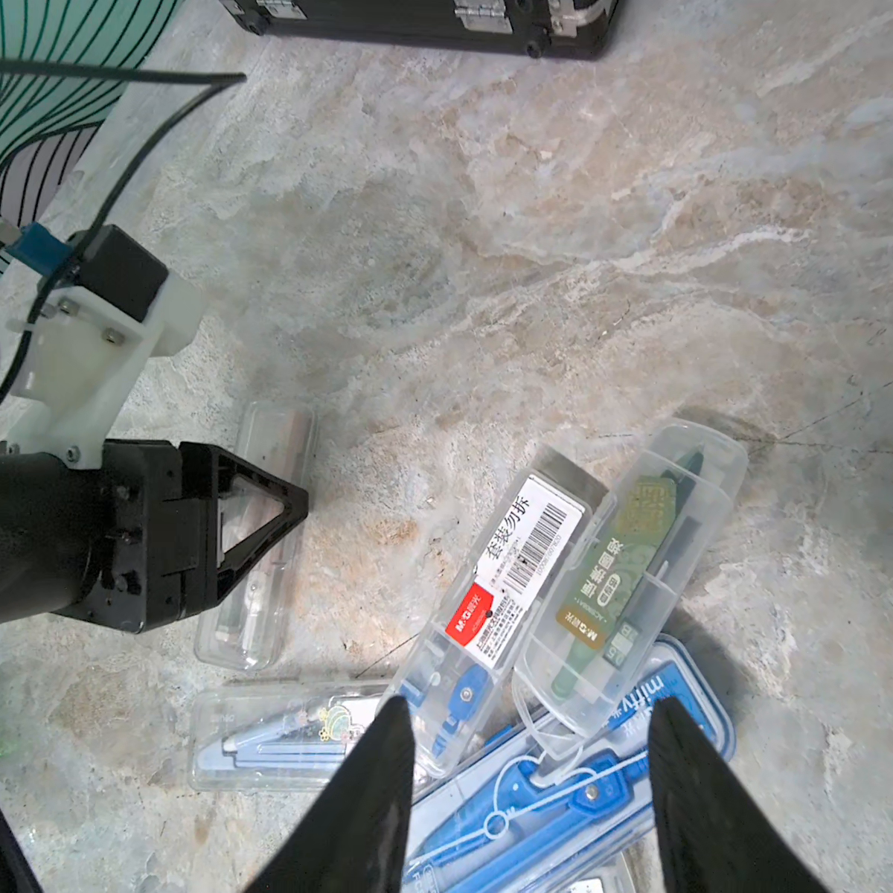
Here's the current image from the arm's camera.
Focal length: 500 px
Question: Looking from the gripper camera, is the black briefcase or the blue case located at (506, 829) the one farther from the fingertips?
Answer: the black briefcase

Question: Tell me whether the barcode label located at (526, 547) needs to go down or up in the image to reach the black briefcase.
Answer: up

Question: Does the gripper undershoot the barcode label with its fingertips when it advances 300 millimetres in its pointing direction?
Answer: no

